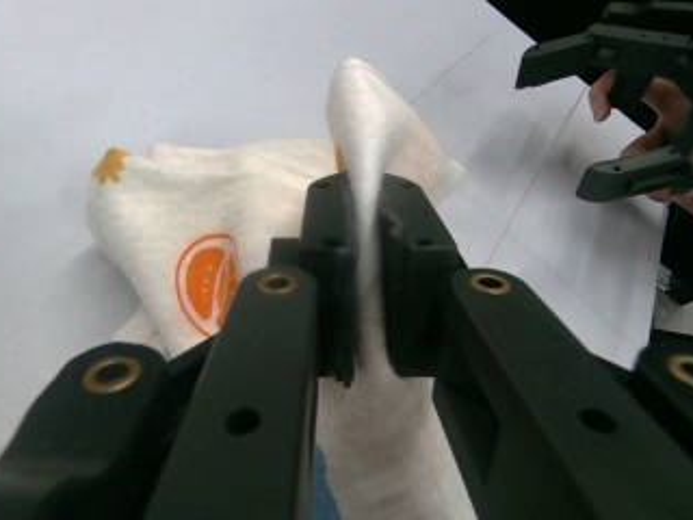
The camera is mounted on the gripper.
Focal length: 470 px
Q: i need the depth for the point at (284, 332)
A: 2.6 in.
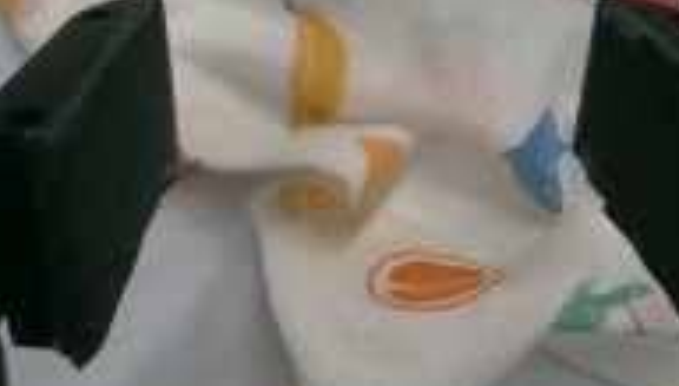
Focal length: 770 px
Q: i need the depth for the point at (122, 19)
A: 3.9 in.
